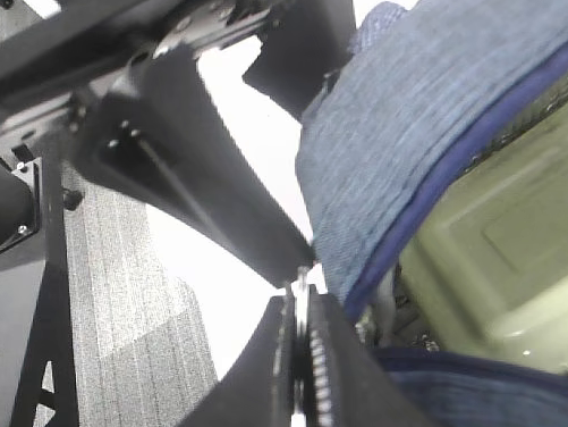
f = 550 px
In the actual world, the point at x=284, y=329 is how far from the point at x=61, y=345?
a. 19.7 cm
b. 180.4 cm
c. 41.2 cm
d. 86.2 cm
c.
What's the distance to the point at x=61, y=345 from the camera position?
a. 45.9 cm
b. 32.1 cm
a.
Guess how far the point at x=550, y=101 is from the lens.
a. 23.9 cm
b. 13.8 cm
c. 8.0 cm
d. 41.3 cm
a.
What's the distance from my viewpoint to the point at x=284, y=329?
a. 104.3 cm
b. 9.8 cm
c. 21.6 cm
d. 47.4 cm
b.
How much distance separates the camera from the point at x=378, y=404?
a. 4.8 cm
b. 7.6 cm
b.
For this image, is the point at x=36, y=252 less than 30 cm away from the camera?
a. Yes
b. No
b.
